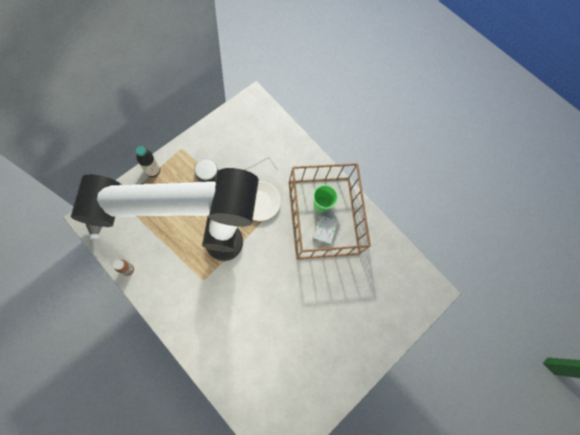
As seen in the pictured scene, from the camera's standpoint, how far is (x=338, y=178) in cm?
154.8

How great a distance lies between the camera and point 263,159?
154.7 centimetres

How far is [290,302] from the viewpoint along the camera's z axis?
1.409 meters

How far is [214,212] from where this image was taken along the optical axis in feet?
2.951

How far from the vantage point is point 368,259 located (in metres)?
1.478

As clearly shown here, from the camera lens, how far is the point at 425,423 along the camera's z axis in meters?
2.154

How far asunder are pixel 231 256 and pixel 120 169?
0.887m

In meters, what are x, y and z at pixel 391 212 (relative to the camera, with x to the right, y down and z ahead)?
(0.628, -0.031, 2.477)

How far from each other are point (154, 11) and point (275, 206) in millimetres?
771

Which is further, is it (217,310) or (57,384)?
(57,384)

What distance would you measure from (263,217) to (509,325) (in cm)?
175.3

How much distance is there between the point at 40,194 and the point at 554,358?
10.039 ft

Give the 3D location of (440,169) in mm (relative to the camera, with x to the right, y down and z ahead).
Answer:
(973, -313, 2592)

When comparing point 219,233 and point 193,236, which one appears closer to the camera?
point 219,233

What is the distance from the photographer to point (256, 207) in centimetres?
149.1

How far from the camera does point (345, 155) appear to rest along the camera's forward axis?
2557 millimetres

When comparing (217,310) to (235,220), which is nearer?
(235,220)

